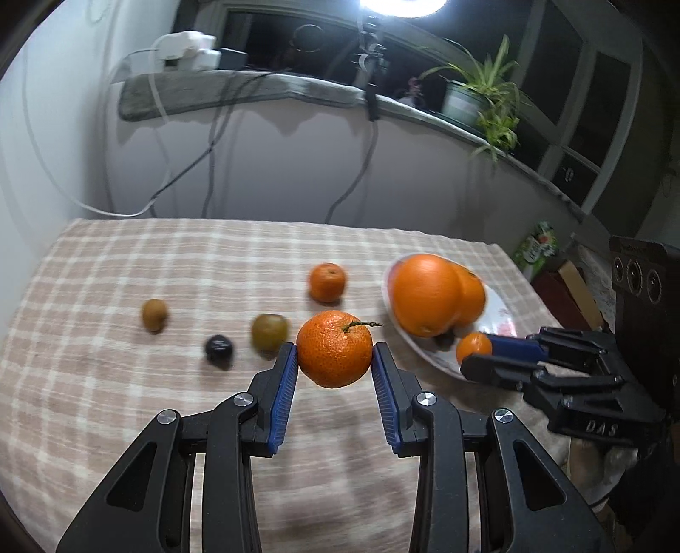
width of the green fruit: 0.029 metres
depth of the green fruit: 0.192 metres
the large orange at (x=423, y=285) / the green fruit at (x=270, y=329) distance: 0.123 metres
